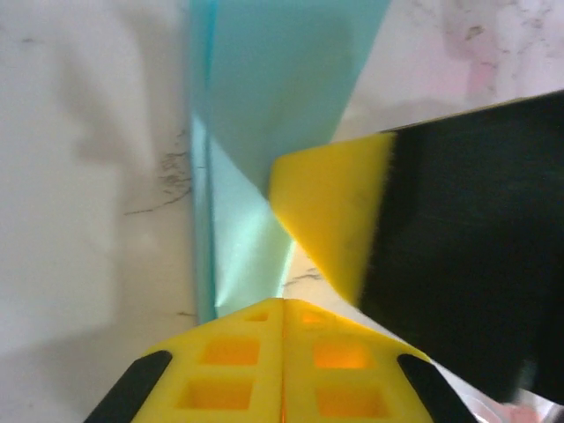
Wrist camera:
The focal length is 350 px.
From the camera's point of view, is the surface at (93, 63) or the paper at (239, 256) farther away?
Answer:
the paper at (239, 256)
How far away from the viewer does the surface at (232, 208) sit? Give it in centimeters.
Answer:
roughly 9.1cm
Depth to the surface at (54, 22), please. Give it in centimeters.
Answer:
roughly 6.3cm
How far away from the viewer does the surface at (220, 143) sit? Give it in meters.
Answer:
roughly 0.086m
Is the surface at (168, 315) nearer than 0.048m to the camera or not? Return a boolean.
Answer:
false
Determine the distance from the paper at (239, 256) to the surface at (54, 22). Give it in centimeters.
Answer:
roughly 6.4cm
